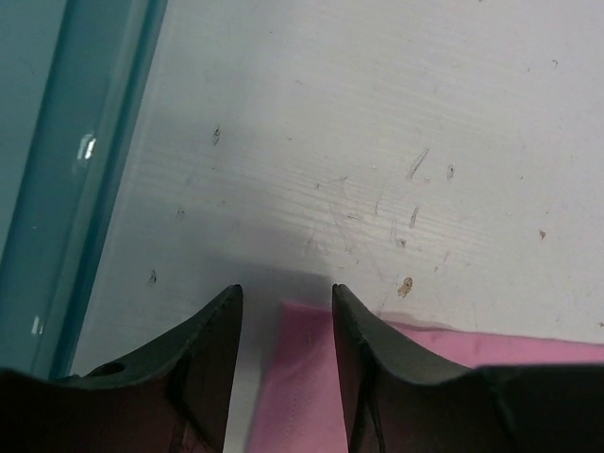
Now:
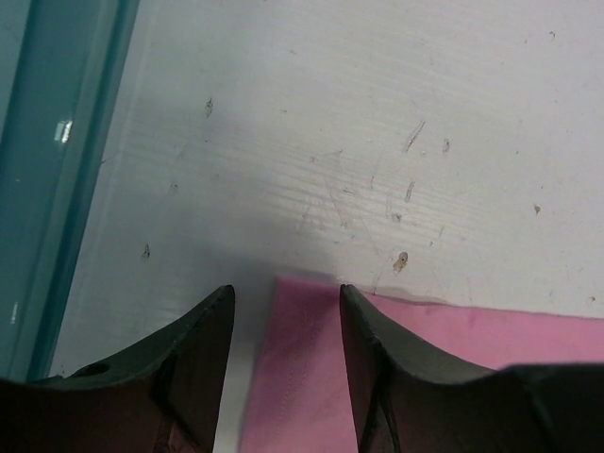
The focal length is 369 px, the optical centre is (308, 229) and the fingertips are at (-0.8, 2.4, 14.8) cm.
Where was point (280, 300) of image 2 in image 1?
[285, 326]
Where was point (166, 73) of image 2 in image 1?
[177, 102]
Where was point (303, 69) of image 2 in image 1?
[308, 98]
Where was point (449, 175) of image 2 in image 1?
[454, 200]
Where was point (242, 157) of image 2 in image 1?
[248, 183]
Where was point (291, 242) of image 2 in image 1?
[295, 267]
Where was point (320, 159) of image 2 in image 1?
[325, 185]
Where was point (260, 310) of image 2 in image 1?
[264, 335]
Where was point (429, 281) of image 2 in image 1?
[434, 307]
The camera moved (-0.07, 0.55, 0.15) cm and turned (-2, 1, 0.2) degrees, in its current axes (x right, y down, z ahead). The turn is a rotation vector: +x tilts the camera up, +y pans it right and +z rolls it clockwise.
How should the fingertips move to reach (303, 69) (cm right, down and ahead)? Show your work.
In image 1: (308, 98)
Lens distortion: small, but the shift is too small to rely on once the turn is undone
Depth by eye ≈ 14.8 cm
Right of the camera = (x - centre x) × depth / focal length = (303 - 308) × 14.8 / 369 = -0.2 cm
Down from the camera = (y - centre y) × depth / focal length = (69 - 229) × 14.8 / 369 = -6.4 cm
From the fingertips = (right, down, depth) - fingertips = (-0.2, -6.4, 14.8) - (-0.8, 2.4, 14.8) = (0.6, -8.8, 0.0) cm
Between the fingers? no
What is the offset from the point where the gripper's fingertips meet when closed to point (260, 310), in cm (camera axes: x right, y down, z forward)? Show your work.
In image 1: (264, 335)
Lens distortion: small
With the camera's turn undone = (264, 335) rotated by (2, -1, -0.2) degrees = (258, 322)
Shift in y = 322 - 310 = 12 px
Pixels from centre = 322 - 229 = 93 px
Depth = (focal length × move down - pixels from centre × move ahead) / shift = (369 × 0.55 - 93 × 0.15) / 12 = (202.95 - 13.95) / 12 = 189 / 12 = 15.8 cm
Right of the camera = (x - centre x) × depth / focal length = (260 - 308) × 15.8 / 369 = -2.1 cm
Down from the camera = (y - centre y) × depth / focal length = (310 - 229) × 15.8 / 369 = 3.5 cm
From the fingertips = (right, down, depth) - fingertips = (-2.1, 3.5, 15.8) - (-0.8, 2.4, 14.8) = (-1.3, 1.1, 1.0) cm
Between the fingers? maybe
